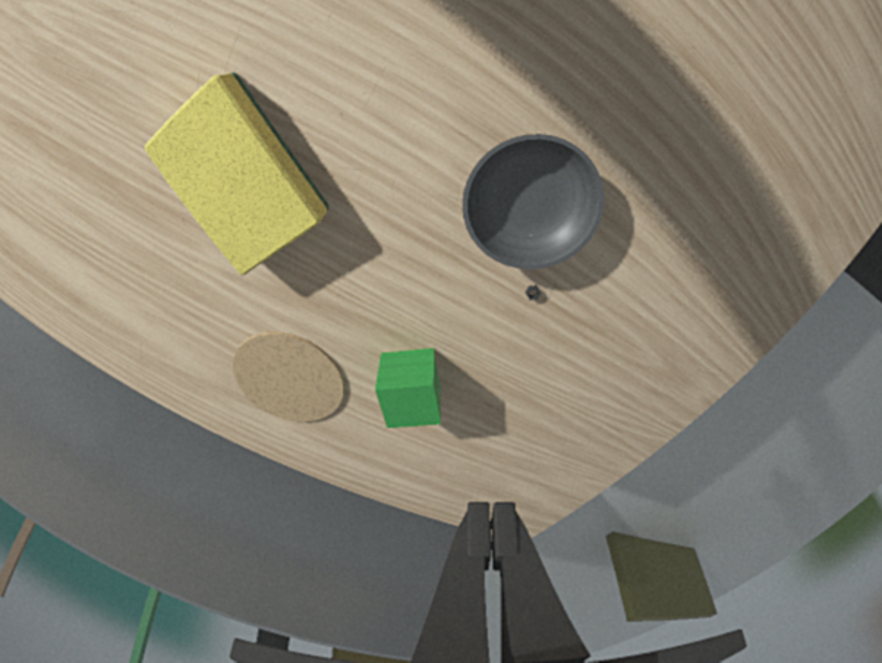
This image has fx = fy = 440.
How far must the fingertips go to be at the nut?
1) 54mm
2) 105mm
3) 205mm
3
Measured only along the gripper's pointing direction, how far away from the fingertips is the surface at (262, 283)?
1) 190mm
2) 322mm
1
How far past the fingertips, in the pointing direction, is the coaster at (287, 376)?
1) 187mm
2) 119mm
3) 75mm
1
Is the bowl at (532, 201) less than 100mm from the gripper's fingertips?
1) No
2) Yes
1
